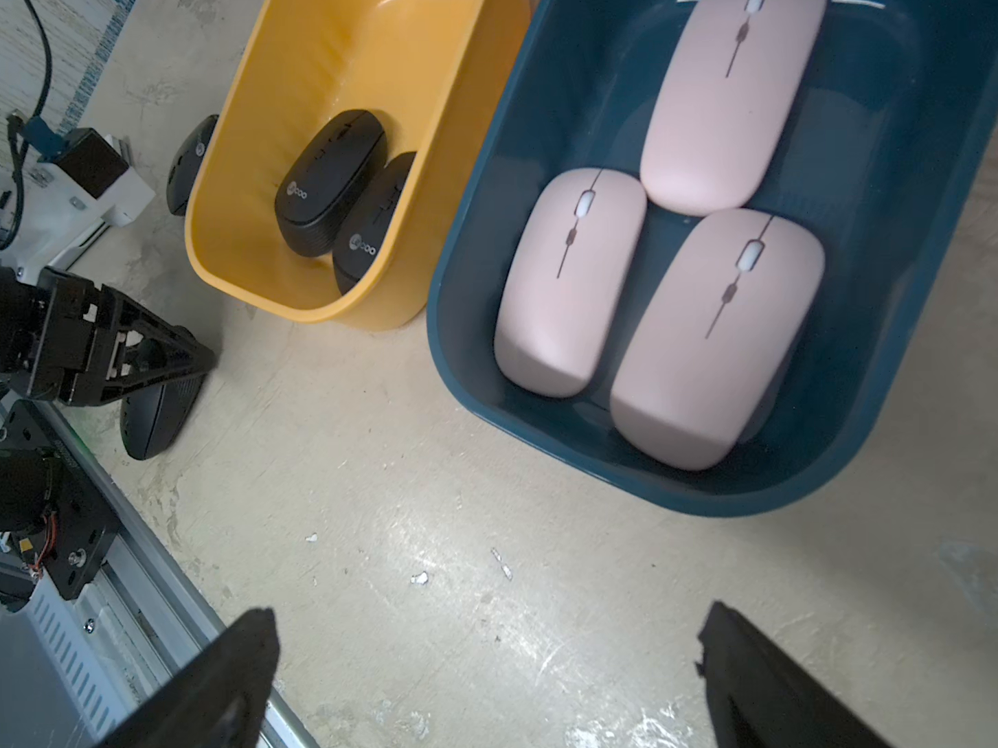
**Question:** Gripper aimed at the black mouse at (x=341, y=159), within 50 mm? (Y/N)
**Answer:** N.

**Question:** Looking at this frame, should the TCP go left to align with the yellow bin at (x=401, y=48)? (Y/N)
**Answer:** Y.

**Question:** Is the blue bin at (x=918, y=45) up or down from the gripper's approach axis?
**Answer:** up

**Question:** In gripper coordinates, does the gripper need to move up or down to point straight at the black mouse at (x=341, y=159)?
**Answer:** up

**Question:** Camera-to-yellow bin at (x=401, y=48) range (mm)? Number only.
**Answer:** 326

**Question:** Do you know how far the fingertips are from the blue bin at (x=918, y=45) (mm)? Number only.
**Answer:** 286

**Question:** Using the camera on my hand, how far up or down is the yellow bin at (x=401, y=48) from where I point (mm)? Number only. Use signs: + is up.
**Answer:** +140

